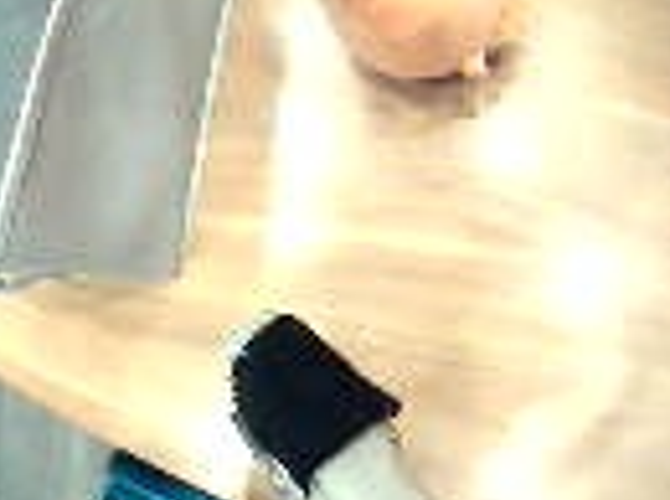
How far is the point at x=28, y=342 from where the picture was taken?

Approximately 335 mm.

how far away is the point at x=177, y=425 from the grey fabric container at x=79, y=85

Approximately 258 mm.

Distance from camera to the point at x=172, y=69: does it exceed 100 mm?

Yes.

How far into the scene is the grey fabric container at x=79, y=85, counting from the camera?

Approximately 180 mm.

How far are the point at x=100, y=260 and the point at x=487, y=275 from each other?

Approximately 237 mm.

Camera-to-point at x=100, y=260 range?

Approximately 211 mm.

Depth reading at the point at x=177, y=425?

Approximately 273 mm.

Range to the point at x=332, y=296?

Approximately 261 mm.

